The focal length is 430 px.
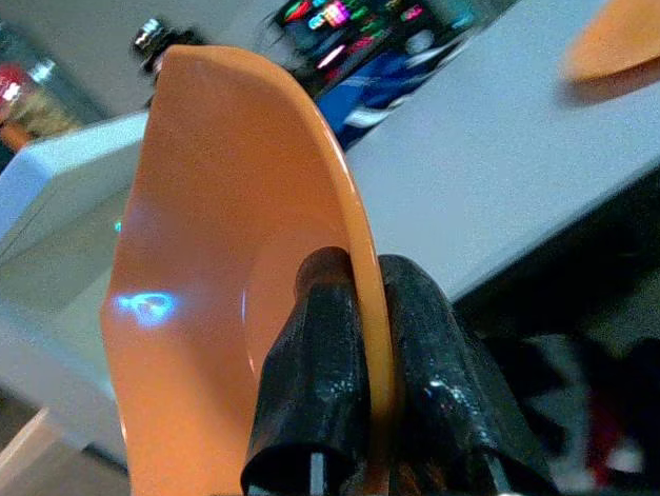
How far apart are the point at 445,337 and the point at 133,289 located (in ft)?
0.569

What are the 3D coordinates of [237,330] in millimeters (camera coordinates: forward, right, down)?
(174, -38, 33)

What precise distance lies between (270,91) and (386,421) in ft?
0.225

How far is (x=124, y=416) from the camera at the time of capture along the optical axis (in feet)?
0.600

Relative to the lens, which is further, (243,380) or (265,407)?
(243,380)

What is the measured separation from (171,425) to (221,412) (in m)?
0.024

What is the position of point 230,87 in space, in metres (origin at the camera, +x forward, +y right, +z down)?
(0.107, -0.025, -0.040)

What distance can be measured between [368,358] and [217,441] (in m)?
0.132

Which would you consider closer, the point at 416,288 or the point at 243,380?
the point at 416,288

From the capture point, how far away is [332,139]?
0.249ft

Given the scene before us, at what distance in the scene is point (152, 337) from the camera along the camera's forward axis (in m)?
0.191

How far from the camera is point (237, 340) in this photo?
0.174 m

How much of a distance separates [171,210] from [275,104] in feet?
0.295

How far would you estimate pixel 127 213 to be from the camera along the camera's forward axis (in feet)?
0.587

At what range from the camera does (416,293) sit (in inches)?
2.68

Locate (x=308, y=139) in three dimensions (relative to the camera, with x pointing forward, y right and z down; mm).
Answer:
(92, -5, -23)

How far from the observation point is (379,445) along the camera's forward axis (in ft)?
0.206

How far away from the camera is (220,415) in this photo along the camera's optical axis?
0.172m

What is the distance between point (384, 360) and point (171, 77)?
10.8 centimetres

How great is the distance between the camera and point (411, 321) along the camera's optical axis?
6.3cm
